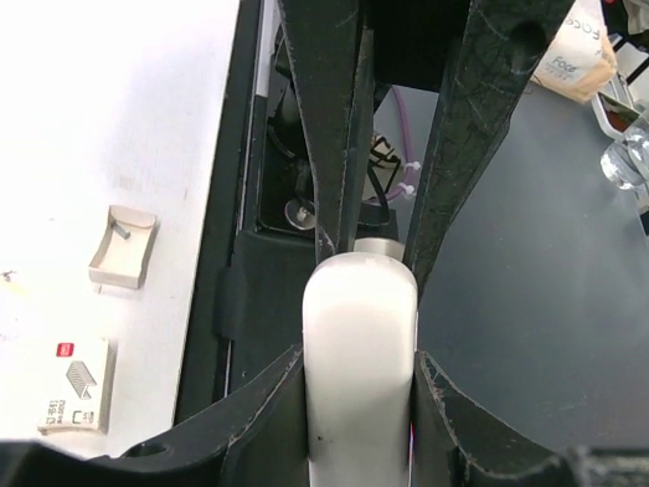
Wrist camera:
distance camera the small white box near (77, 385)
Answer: Roughly 27.0 centimetres
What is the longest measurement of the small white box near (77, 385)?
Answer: Roughly 5.1 centimetres
